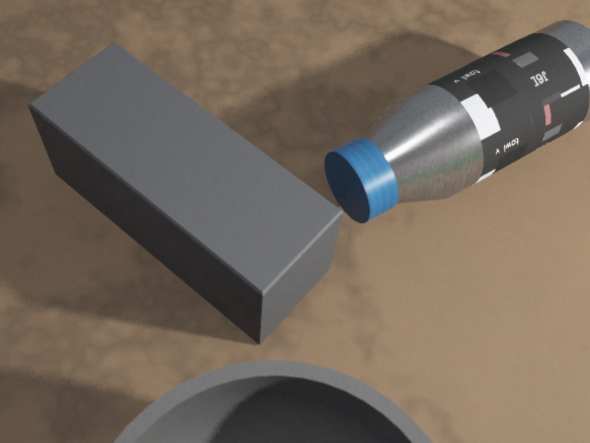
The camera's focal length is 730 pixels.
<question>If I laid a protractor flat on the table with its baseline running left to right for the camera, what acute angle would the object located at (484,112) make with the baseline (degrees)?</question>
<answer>32</answer>
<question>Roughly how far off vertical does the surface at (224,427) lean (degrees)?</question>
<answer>29</answer>
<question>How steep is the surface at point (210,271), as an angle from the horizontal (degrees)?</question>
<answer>90</answer>
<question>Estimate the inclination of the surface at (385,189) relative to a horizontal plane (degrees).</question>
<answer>54</answer>
